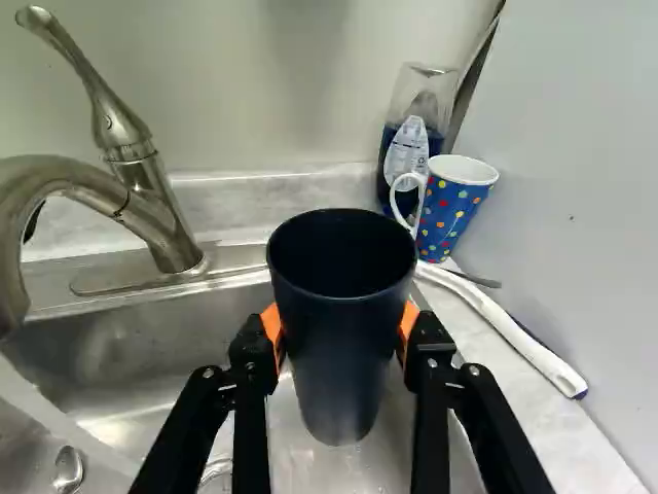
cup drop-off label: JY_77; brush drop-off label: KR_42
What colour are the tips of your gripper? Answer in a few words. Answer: orange
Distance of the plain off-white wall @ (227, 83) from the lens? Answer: 12.2 inches
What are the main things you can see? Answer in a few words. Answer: sink, faucet, two cups, soap bottle, white-handled brush
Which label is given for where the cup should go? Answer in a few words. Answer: JY_77
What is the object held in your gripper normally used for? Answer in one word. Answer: drinking
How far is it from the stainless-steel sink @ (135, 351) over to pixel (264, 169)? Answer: 12.8 inches
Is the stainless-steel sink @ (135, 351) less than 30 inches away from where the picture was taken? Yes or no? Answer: yes
